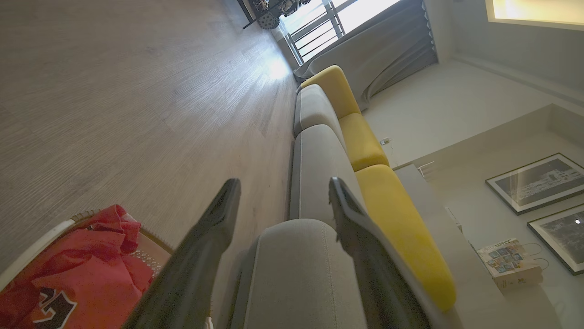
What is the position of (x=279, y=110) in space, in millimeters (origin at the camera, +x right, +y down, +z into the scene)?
(-94, -420, 1965)

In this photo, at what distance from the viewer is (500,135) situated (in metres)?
2.039

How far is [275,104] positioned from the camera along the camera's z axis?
1.934 m

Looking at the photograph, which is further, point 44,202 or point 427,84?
point 427,84

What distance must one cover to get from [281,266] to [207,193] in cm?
35.0

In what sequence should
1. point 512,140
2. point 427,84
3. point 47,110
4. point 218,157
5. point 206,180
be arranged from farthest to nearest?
point 427,84 → point 512,140 → point 218,157 → point 206,180 → point 47,110

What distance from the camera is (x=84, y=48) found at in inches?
22.39

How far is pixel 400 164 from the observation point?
7.287 ft

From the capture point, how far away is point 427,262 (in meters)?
1.163

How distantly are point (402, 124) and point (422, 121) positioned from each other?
0.743ft

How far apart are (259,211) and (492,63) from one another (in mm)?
3601

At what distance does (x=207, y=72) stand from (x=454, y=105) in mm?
2736

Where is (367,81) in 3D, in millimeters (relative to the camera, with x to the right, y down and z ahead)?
(1246, -1247, 3593)

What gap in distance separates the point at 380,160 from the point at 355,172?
27.2cm

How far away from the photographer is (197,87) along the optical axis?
3.204 feet

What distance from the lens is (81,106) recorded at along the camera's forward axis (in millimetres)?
507

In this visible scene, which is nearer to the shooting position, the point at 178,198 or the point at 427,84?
the point at 178,198

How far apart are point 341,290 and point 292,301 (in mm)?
122

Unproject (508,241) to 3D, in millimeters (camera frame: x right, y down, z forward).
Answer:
(1480, 567, 1429)

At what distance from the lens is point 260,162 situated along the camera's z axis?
1.213 metres

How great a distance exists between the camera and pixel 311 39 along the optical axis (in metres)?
3.615

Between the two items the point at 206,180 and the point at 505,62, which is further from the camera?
the point at 505,62

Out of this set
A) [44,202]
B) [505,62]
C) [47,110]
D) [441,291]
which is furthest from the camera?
[505,62]
